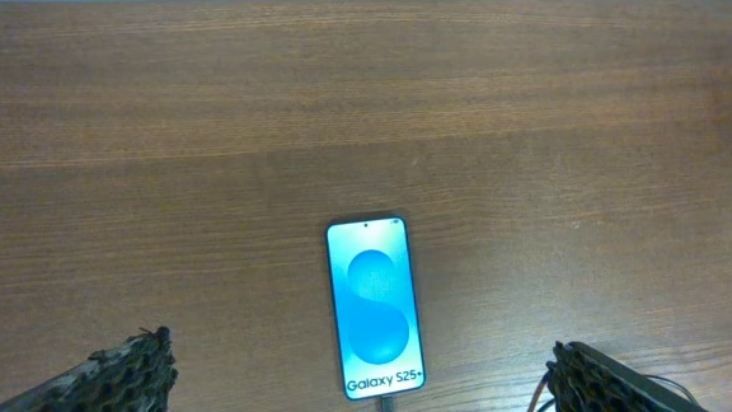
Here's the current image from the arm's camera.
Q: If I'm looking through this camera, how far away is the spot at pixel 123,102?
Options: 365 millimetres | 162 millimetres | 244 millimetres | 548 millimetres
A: 365 millimetres
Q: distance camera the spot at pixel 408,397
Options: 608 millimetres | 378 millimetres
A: 378 millimetres
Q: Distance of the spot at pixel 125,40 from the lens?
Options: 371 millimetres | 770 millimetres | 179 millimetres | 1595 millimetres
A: 371 millimetres
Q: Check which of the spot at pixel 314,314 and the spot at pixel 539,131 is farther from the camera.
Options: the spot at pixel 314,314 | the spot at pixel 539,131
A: the spot at pixel 539,131
